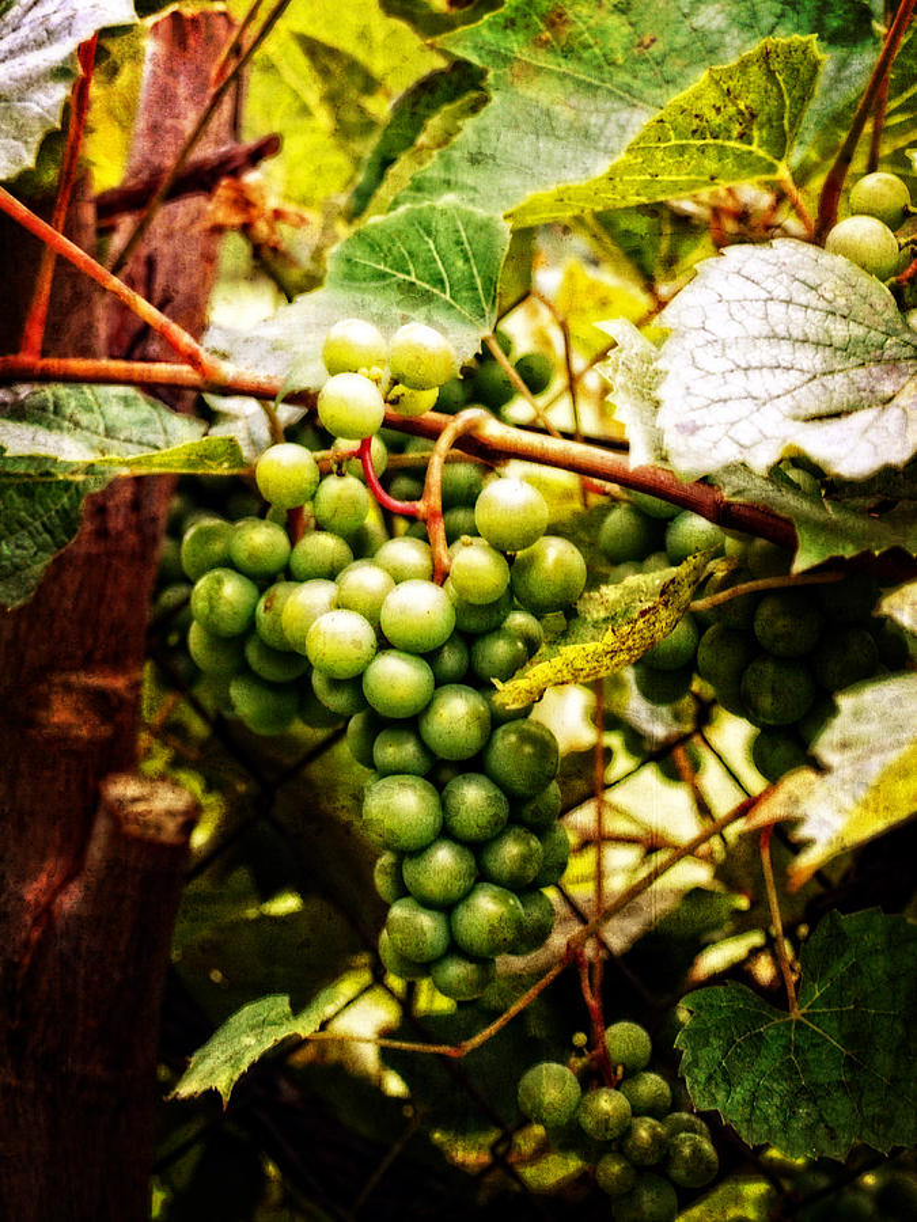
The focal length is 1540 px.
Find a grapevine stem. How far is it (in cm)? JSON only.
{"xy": [60, 202], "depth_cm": 34.7}
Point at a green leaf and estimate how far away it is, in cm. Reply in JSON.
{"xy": [704, 135], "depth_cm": 32.2}
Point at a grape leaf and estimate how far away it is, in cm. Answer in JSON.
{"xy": [386, 289], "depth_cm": 36.0}
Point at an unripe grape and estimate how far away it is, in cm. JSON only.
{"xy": [866, 245], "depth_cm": 31.4}
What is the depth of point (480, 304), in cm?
35.8
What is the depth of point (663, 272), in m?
0.434
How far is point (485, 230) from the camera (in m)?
0.350
